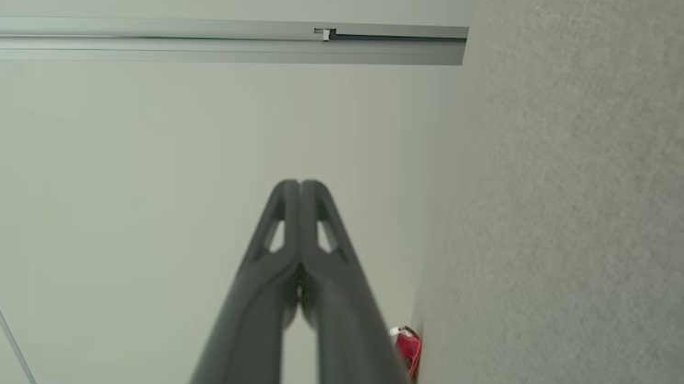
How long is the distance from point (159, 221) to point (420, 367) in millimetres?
609

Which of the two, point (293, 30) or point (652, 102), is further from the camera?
point (293, 30)

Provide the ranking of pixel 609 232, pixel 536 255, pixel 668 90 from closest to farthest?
1. pixel 668 90
2. pixel 609 232
3. pixel 536 255

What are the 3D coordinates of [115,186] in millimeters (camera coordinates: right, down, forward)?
(-452, -12, 867)

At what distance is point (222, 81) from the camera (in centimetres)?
75.3

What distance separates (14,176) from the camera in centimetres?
84.2

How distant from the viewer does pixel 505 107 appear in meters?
0.326

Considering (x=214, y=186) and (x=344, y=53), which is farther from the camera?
(x=214, y=186)

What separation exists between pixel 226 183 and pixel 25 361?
33.41 inches

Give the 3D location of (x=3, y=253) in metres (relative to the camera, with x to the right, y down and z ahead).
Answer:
(-0.763, 0.140, 0.958)

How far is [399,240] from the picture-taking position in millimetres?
989

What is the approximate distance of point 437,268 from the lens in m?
0.499

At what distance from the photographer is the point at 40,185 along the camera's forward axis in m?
0.858

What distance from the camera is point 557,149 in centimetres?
25.8

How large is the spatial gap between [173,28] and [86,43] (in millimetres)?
151

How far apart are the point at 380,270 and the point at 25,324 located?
911mm

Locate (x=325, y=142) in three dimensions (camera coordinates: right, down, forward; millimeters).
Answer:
(-31, -93, 834)

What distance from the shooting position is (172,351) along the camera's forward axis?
1187 millimetres

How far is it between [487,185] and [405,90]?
0.458 meters

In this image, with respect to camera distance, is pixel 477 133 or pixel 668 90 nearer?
pixel 668 90

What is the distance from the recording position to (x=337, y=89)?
0.773m

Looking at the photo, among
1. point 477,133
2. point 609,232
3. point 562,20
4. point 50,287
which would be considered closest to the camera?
point 609,232

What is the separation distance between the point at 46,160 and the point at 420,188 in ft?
2.393
